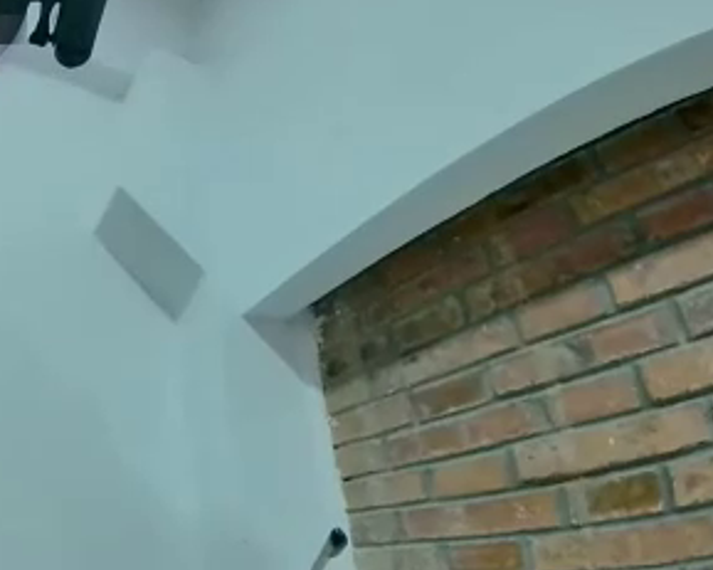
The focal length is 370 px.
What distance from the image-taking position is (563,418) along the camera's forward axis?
412 millimetres

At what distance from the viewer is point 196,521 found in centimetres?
41.7

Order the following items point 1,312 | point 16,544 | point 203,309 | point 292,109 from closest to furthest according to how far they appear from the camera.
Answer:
point 16,544 → point 1,312 → point 203,309 → point 292,109

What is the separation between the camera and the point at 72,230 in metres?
0.579

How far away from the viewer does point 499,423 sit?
0.458 meters

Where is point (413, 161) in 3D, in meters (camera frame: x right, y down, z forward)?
(0.071, -0.156, 0.487)

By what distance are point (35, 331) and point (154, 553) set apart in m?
0.374

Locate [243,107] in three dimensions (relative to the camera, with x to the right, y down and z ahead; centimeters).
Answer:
(-23.6, -40.0, 81.7)

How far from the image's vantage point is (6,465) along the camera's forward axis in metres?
0.314

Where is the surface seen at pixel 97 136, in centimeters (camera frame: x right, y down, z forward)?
(-54.4, -36.2, 73.6)

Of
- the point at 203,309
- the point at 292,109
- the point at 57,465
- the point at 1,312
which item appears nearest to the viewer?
the point at 57,465

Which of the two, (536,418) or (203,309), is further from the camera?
(203,309)

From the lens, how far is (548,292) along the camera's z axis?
0.484 metres

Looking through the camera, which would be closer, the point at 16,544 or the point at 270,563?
the point at 16,544

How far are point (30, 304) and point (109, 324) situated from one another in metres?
0.129

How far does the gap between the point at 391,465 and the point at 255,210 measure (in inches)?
19.42

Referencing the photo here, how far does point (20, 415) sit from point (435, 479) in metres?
0.597

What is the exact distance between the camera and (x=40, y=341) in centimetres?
44.0

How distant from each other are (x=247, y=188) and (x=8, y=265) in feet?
1.415

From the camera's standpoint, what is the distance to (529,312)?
0.491m

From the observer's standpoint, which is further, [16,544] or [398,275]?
[398,275]

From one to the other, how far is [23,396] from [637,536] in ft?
2.630

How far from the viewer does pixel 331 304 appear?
72.8 centimetres
